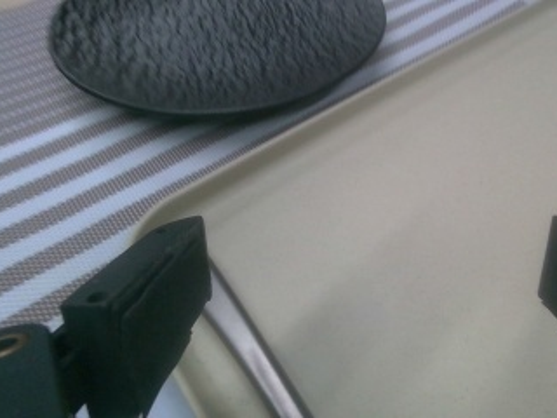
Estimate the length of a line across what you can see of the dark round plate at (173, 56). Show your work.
Physical size ~ 17.8 cm
Opposite edges: (53, 57), (368, 57)
Size in the image = 368 - 53 = 315 px
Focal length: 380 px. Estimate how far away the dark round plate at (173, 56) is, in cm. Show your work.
Depth = focal length * physical size / size in the image = 380 * 17.8 / 315 = 21.5 cm
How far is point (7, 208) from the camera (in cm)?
17.7
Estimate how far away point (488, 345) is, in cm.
15.0
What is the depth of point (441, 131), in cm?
21.6
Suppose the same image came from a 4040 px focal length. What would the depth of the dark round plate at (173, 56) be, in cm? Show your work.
Depth = focal length * physical size / size in the image = 4040 * 17.8 / 315 = 228.3 cm
